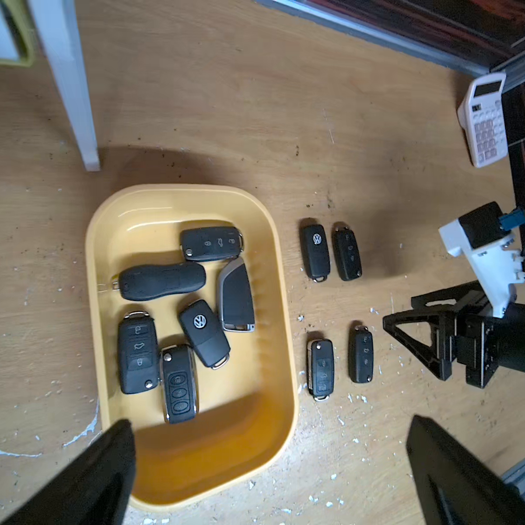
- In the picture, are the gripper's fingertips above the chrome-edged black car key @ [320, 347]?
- No
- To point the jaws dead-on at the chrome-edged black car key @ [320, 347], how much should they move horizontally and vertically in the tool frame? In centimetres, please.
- Right 6.5 centimetres; down 16.1 centimetres
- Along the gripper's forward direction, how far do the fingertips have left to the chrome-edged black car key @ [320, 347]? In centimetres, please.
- ~22.1 centimetres
